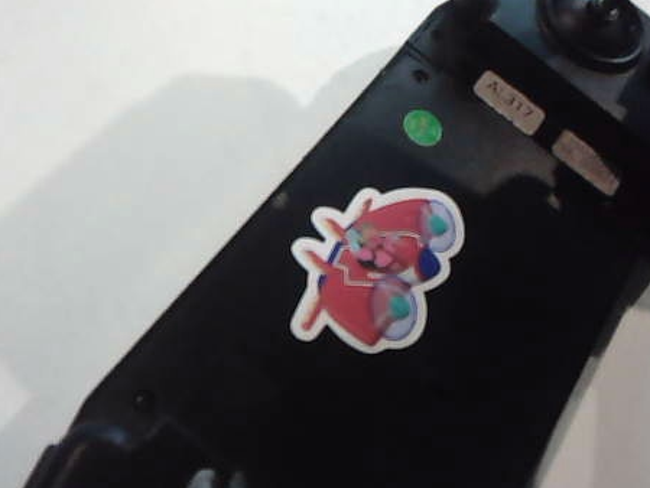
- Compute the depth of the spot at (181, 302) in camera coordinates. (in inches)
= 5.0
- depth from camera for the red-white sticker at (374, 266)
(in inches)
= 5.6
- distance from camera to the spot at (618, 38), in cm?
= 17.5
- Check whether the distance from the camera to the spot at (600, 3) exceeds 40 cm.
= no
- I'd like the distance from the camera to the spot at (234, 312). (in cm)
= 12.8
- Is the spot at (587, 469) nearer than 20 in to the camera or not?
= yes
